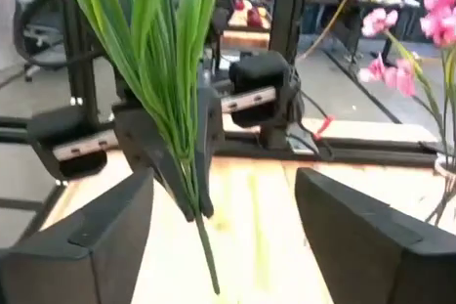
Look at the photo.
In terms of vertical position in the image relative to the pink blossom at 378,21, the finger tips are further down.
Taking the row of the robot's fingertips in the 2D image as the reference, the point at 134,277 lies below it.
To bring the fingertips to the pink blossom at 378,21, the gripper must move 7.1 inches to the right, 1.8 inches up and 10.4 inches forward.
